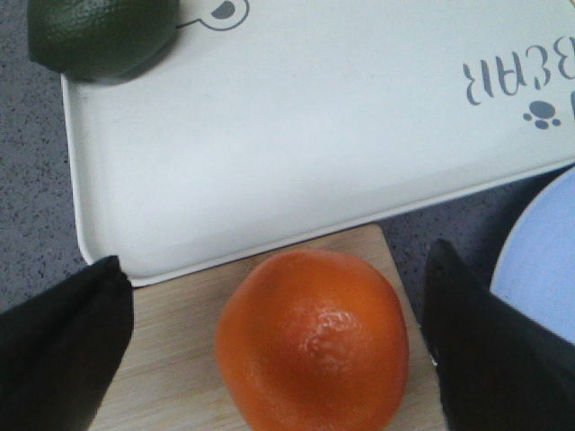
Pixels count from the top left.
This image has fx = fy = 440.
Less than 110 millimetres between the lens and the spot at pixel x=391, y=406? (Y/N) N
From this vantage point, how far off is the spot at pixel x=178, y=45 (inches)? About 11.5 inches from the camera.
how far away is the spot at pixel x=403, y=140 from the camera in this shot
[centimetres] 26.0 centimetres from the camera.
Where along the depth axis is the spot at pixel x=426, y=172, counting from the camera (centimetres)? Estimated at 25.1 centimetres.
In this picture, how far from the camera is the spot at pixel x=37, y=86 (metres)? 0.286 metres from the camera.
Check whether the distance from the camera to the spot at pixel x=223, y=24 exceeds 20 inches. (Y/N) N
